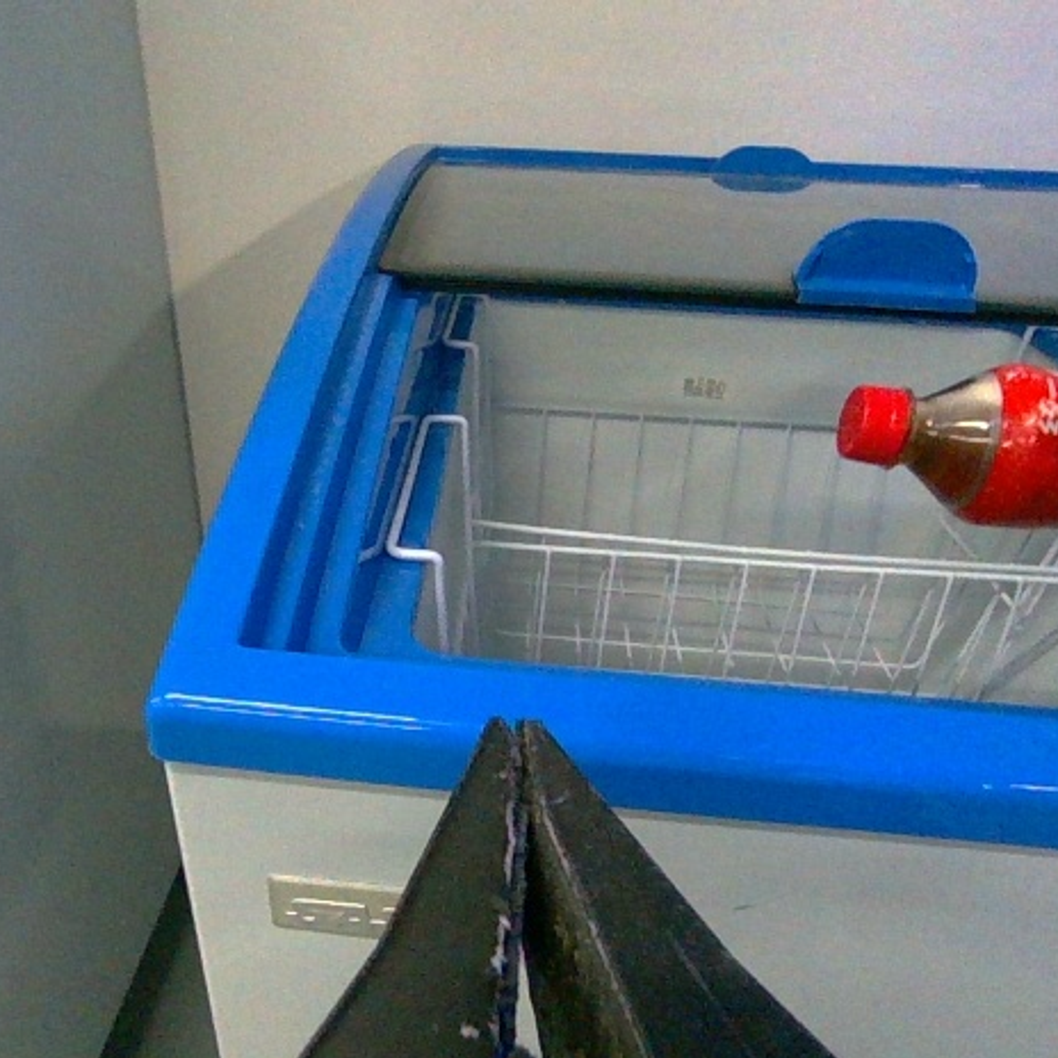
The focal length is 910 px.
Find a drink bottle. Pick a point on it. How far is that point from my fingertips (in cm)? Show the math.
Where the fingertips would meet: at (507, 752), depth ≈ 10.2 cm
Drink bottle: at (993, 445), depth ≈ 32.5 cm
Forward = object depth - fingertip depth = 32.5 - 10.2 = 22.3 cm
Right of the fingertips ≈ 19.5 cm
Down from the fingertips ≈ -6.3 cm
Total distance = √(forward² + right² + down²) = √(22.3² + 19.5² + (-6.3)²) = 30.3 cm
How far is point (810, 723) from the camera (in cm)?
23.8
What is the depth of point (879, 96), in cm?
66.5
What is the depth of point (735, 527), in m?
0.795
